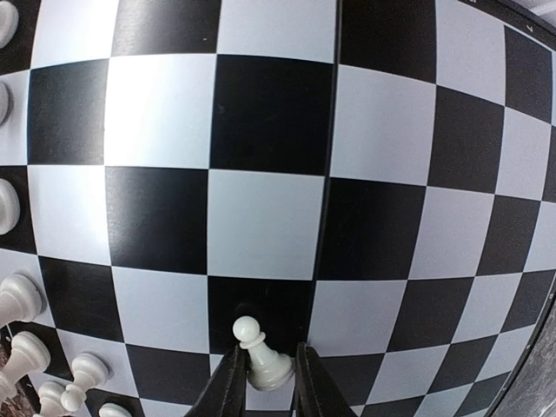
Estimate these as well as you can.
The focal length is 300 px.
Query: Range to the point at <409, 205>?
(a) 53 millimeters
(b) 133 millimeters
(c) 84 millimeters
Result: c
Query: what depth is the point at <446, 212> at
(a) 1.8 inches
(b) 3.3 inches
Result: b
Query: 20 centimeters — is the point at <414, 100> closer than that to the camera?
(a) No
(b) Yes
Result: b
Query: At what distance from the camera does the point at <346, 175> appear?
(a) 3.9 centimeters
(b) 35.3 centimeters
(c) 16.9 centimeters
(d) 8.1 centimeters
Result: d
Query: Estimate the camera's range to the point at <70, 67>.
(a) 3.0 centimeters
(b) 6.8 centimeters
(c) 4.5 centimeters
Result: b
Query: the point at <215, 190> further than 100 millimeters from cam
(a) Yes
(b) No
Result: b
